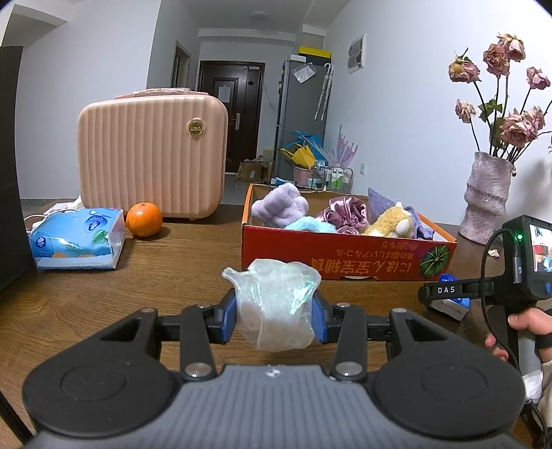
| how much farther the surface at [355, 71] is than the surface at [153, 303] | 1647 millimetres. |
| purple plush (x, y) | [278, 208] |
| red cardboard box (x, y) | [345, 261] |
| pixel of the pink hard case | [152, 159] |
